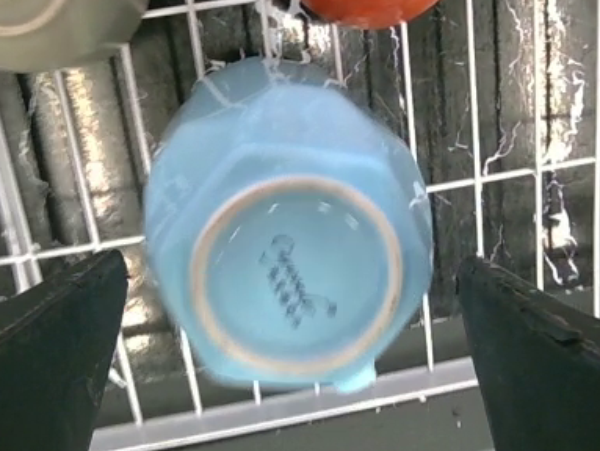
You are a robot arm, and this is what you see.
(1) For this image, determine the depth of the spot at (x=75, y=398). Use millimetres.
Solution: 120 mm.
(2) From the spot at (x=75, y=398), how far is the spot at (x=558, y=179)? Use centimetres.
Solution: That's roughly 25.8 cm.
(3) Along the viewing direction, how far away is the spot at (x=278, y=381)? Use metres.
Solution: 0.143 m.
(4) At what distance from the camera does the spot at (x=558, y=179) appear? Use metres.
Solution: Somewhere near 0.303 m.
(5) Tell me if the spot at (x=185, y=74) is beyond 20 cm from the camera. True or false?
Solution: True
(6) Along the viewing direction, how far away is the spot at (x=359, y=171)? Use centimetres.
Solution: About 12.9 cm from the camera.
